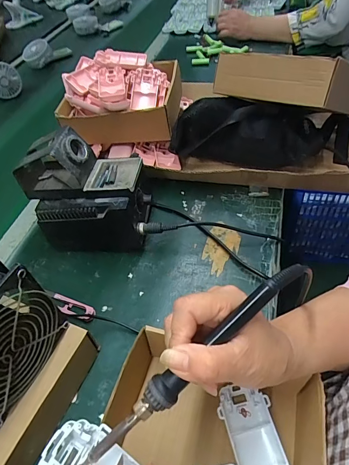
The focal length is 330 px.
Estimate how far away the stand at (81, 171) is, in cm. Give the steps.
Edge pixels: (13, 171), (141, 164)
Real size ≈ 18.0 cm
Apparent size = sqrt((141 - 13)^2 + (171 - 164)^2) = 128 px
Depth = focal length * real size / apparent size = 330 * 18.0 / 128 = 46.4 cm
